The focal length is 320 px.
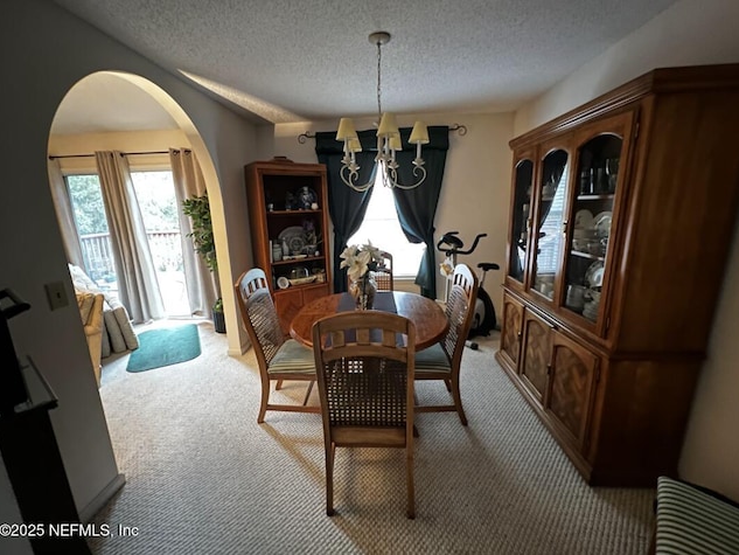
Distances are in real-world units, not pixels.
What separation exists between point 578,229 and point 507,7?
1.20m

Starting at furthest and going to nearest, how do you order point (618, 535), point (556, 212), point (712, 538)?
point (556, 212)
point (618, 535)
point (712, 538)

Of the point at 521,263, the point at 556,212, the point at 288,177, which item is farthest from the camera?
the point at 288,177

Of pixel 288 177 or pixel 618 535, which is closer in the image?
pixel 618 535

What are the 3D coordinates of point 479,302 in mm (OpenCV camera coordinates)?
(1198, 266, 3455)

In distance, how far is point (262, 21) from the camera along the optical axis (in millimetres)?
1613

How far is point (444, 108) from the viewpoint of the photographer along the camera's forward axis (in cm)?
326

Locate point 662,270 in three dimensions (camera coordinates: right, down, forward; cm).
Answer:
(127, -3, 138)

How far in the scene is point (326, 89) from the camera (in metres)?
2.61

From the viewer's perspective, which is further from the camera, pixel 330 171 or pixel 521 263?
pixel 330 171

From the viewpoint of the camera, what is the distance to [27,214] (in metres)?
1.30

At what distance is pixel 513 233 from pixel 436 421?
63.0 inches

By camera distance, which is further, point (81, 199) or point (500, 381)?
point (81, 199)

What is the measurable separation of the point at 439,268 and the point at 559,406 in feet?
6.91

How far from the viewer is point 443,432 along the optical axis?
2058 mm

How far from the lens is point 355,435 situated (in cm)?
148

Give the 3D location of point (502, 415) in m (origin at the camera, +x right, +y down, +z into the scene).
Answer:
(0.93, 0.96, 2.21)

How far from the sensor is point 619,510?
1525 mm

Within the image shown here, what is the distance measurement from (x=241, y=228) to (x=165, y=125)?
66.5 inches

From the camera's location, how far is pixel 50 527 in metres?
1.12

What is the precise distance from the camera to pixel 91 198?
394 centimetres

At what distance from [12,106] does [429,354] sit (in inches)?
90.5

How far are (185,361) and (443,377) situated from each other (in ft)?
8.23
